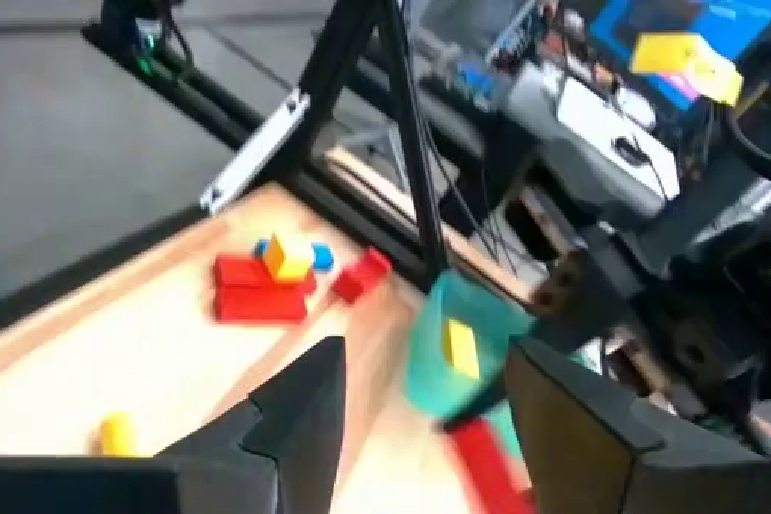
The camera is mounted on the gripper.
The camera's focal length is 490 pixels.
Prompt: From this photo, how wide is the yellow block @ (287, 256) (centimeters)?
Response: About 4.2 centimeters

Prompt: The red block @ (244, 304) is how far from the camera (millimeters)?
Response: About 394 millimeters

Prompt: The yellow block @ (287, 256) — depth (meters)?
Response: About 0.412 meters

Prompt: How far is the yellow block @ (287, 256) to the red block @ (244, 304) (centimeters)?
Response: About 5.4 centimeters

